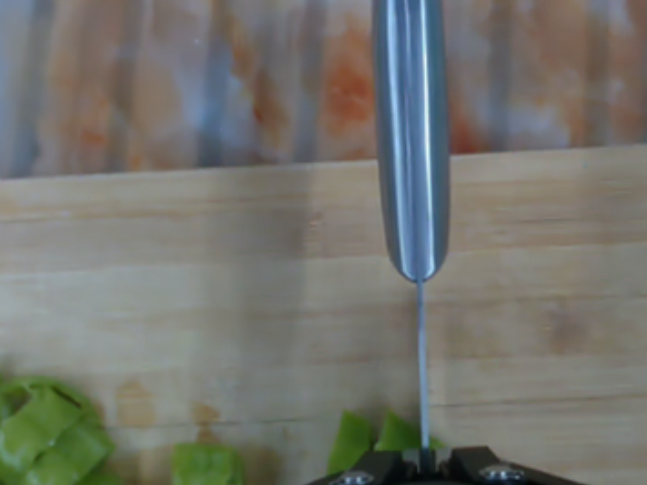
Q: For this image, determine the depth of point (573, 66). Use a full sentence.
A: The range from the camera to point (573, 66) is 0.331 m.
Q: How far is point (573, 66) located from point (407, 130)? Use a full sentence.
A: From point (573, 66) to point (407, 130) it is 0.189 m.
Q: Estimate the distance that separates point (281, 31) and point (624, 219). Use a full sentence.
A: In the real scene, point (281, 31) and point (624, 219) are separated by 0.166 m, point to point.
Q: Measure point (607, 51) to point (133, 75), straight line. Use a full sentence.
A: The actual distance between point (607, 51) and point (133, 75) is close to 0.202 m.
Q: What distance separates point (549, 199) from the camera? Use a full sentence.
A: The image puts point (549, 199) at a depth of 0.305 m.
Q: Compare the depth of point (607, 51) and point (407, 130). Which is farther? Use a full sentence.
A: Of point (607, 51) and point (407, 130), the one sitting further away is point (607, 51).
